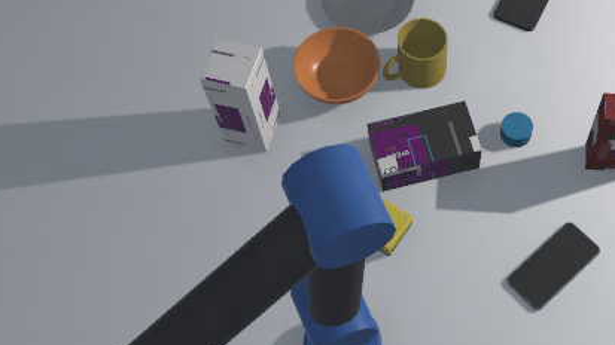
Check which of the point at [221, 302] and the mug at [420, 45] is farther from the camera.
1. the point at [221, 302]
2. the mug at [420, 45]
2

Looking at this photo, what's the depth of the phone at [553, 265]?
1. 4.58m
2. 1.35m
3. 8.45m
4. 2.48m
2

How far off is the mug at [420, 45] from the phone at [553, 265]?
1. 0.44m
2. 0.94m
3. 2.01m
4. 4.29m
1

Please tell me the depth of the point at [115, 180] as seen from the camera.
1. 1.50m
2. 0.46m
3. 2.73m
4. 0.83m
1

